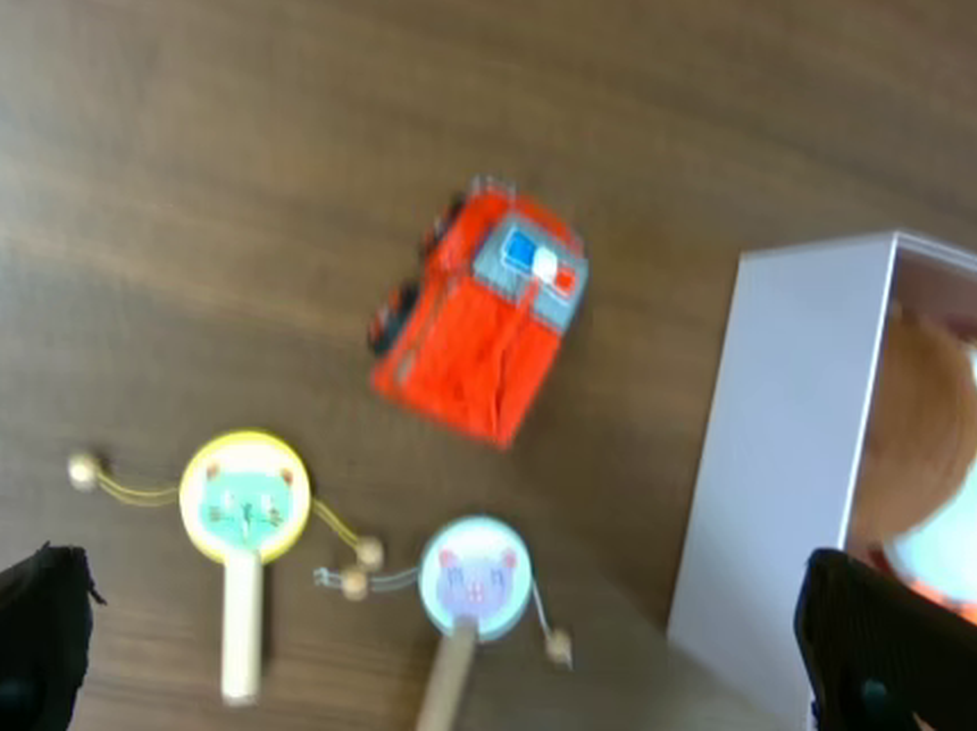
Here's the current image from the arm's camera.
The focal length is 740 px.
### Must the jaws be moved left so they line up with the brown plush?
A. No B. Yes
A

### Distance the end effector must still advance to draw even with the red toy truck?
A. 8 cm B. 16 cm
B

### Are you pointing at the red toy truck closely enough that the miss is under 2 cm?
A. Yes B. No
B

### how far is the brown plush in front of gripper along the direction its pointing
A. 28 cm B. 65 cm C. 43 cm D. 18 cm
D

